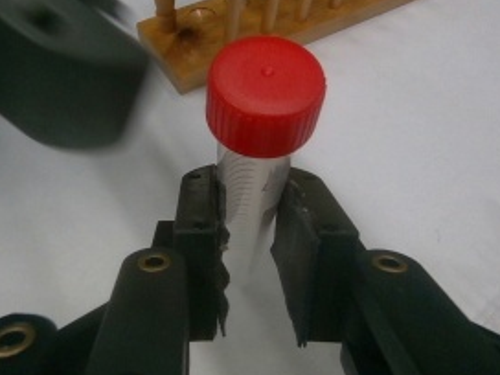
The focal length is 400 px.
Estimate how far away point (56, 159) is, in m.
0.24
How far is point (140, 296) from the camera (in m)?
0.06
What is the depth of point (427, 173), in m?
0.23
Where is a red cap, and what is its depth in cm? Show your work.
Position in the image: (265, 79)
Edge pixels: (265, 37), (265, 157)
Size in the image = 157 − 37 = 120 px
Real size ≈ 1.8 cm
Distance from the camera = focal length × real size / size in the image = 400 × 1.8 / 120 = 6.0 cm
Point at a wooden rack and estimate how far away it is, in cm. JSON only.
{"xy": [302, 11], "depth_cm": 27.8}
